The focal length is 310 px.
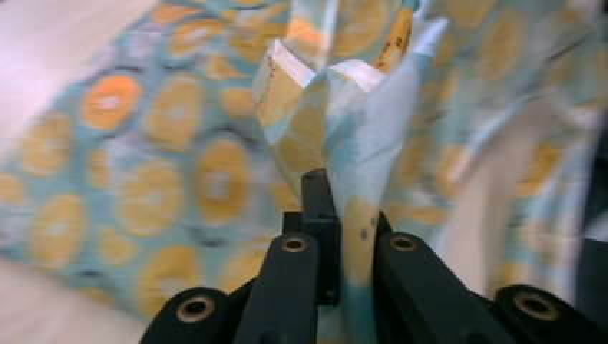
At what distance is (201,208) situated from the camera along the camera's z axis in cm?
22.9

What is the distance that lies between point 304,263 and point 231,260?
0.16 meters

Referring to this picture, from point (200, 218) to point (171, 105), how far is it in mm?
100

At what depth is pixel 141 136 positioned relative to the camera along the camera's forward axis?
0.25m

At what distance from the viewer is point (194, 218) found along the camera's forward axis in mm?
226

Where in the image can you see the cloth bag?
(144,165)

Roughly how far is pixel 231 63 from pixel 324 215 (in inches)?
9.28

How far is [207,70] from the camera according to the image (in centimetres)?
27.3

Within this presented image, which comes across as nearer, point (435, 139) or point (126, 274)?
point (126, 274)

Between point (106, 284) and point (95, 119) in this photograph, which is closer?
point (106, 284)

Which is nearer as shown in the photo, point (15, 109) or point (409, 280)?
point (409, 280)

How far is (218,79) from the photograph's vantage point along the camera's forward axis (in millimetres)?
268

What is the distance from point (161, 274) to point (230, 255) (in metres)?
0.05

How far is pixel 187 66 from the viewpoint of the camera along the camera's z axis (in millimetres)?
275

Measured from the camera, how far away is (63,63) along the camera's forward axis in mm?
322

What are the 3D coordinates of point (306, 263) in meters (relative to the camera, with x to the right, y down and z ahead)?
(0.000, 0.019, 0.066)

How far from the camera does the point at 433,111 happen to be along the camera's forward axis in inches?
10.34

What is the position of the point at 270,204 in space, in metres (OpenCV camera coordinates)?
(-0.025, 0.024, 0.231)
